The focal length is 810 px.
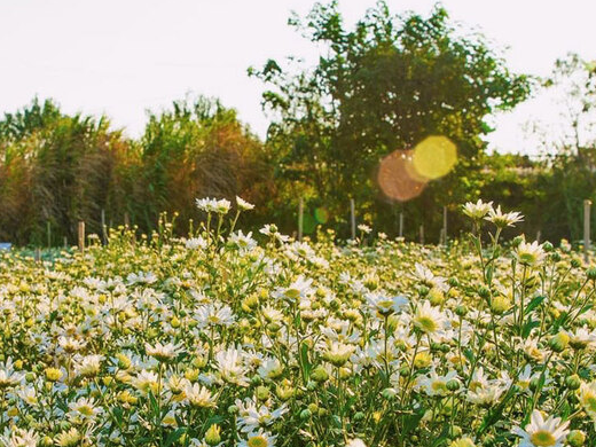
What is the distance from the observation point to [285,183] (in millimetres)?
18271

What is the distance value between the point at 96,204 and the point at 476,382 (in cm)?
1872

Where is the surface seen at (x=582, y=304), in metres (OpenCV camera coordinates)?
(0.89, 0.26, 2.58)

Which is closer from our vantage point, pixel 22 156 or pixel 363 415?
pixel 363 415

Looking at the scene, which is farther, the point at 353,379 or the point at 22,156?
the point at 22,156

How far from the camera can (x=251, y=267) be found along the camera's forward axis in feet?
10.1

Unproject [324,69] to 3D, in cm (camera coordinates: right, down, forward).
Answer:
(56, -330, 1783)

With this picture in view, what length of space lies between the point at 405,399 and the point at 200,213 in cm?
1673

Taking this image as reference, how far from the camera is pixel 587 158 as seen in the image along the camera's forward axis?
18.2m

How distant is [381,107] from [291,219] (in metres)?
3.02

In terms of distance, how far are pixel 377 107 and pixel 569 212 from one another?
4541 millimetres

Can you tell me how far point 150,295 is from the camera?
3073 mm

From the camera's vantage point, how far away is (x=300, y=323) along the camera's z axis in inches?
89.3

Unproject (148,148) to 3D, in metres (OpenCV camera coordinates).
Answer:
(-3.74, -1.85, 20.15)

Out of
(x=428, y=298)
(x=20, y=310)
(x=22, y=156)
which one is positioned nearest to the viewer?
(x=428, y=298)

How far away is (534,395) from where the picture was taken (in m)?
1.64

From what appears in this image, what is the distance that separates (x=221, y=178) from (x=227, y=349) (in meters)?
16.4

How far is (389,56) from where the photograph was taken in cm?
1698

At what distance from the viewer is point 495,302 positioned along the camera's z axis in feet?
6.80

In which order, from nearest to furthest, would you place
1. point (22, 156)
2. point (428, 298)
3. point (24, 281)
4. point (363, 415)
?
point (363, 415) → point (428, 298) → point (24, 281) → point (22, 156)

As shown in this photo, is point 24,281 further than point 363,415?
Yes

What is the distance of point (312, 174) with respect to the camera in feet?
58.6

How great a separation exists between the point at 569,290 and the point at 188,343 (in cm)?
158
